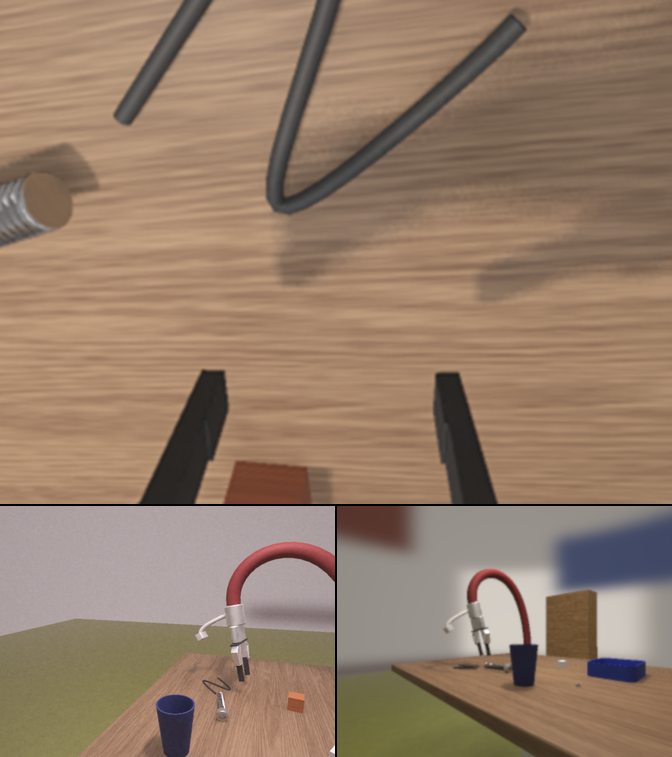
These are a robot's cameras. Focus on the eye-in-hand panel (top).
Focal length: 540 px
How far above or below the gripper's pointing line does the block at pixel (266, 500) sit in the in-hand camera? [cm] down: 11.9
How far in front of the end effector tip, along its axis, is the block at pixel (266, 500)? [cm] 5.4
Does aligning the hand with the block at pixel (266, 500) involve moving right? Return a boolean. false
